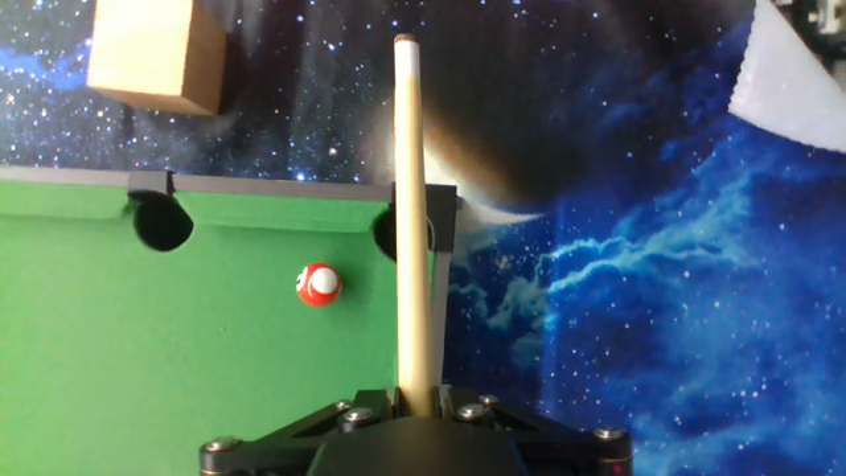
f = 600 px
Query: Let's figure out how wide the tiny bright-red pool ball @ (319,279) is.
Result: ~1 inch.
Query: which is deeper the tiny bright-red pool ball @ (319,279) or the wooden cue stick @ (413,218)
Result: The tiny bright-red pool ball.
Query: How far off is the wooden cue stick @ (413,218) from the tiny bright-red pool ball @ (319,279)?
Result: ~6 inches.
